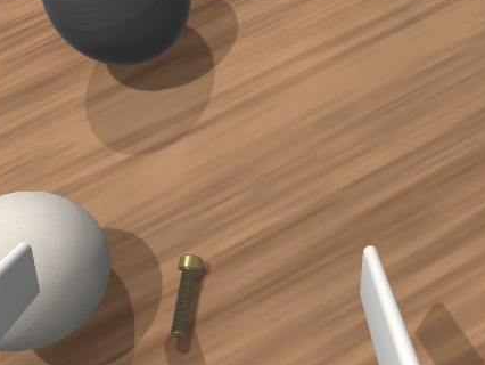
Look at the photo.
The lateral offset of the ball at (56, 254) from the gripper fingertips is 2.0 in to the left.
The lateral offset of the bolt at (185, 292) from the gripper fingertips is 0.5 in to the left.
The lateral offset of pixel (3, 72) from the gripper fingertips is 5.4 in to the left.
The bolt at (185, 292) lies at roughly 7.0 in from the camera.
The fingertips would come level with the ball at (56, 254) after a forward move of 0.7 in.
